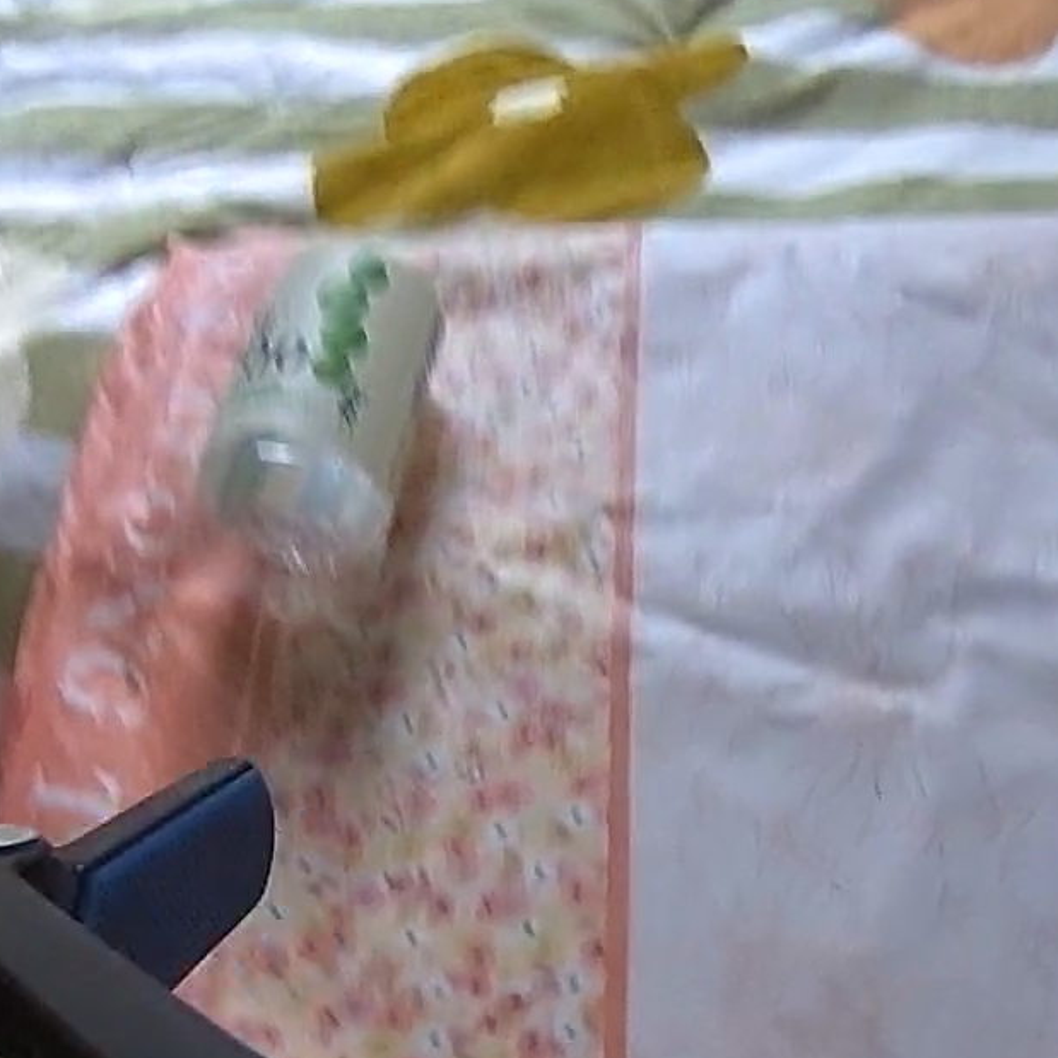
Q: Would the green-labelled cup survive a crop that discards the right half of the image?
A: yes
Q: From which side should air be blown at the green-labelled cup to move it toward the photo's middle, right or left?
A: left
